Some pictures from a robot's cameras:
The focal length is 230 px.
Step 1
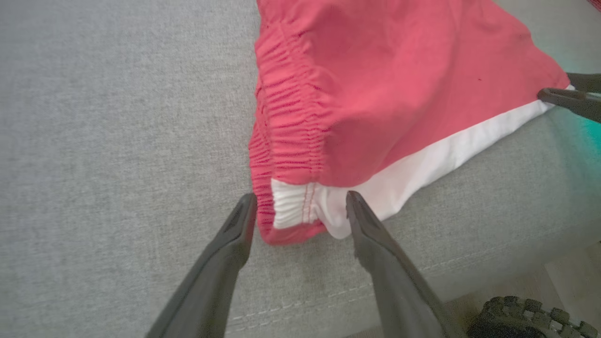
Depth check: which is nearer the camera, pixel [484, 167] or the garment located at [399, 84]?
the garment located at [399, 84]
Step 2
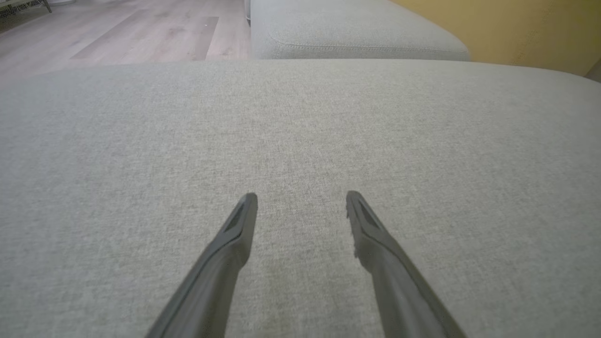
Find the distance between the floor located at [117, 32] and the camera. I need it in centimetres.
about 150.9 centimeters
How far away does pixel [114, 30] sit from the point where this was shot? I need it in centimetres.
about 154.5 centimeters
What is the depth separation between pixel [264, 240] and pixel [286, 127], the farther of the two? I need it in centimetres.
about 6.4 centimeters
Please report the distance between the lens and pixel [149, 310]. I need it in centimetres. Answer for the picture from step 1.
about 10.8 centimeters
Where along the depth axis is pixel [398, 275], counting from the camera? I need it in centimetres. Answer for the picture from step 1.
about 6.5 centimeters
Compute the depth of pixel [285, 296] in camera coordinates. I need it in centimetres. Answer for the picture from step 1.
about 12.2 centimeters
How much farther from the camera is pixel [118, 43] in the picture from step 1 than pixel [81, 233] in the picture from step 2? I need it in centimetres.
2.3 centimeters
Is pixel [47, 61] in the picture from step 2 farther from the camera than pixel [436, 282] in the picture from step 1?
yes
